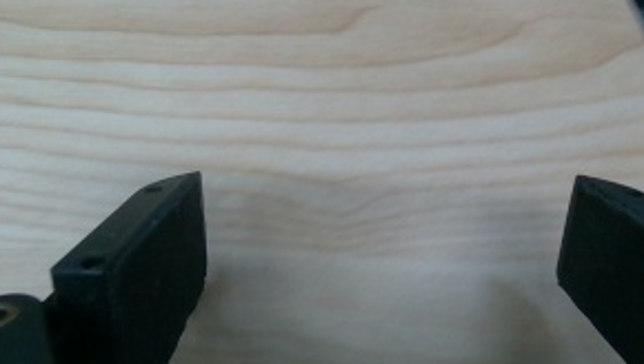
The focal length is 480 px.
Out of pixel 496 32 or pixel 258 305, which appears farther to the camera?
pixel 496 32

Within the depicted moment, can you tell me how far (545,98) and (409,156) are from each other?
4.9 cm

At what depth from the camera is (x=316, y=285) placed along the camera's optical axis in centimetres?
11.3

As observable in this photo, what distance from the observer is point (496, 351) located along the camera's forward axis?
0.11m

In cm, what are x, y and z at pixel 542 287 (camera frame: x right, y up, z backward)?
(5.4, -2.6, -11.6)

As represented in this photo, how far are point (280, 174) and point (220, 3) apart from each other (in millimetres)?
64

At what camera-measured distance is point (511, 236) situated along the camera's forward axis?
12.2 centimetres

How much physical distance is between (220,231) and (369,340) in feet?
0.14

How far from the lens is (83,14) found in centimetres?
14.6

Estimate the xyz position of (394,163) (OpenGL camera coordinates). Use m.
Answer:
(0.019, 0.005, -0.129)

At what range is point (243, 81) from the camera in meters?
0.14

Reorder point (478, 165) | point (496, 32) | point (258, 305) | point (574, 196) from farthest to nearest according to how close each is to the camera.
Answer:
1. point (496, 32)
2. point (478, 165)
3. point (258, 305)
4. point (574, 196)

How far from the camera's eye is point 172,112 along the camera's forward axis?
131 millimetres

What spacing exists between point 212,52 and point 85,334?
0.316ft

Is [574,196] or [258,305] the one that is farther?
[258,305]

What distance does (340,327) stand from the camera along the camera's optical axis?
0.11 metres

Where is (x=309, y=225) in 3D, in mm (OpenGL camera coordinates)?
(-3, -11, -120)

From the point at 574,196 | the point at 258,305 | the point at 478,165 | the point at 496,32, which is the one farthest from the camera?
the point at 496,32

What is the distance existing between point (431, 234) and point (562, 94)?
65mm

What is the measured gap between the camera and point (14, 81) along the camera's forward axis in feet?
0.43

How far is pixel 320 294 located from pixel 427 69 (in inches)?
2.95

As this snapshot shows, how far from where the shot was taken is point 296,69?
0.460ft

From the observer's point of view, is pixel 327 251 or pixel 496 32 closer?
pixel 327 251
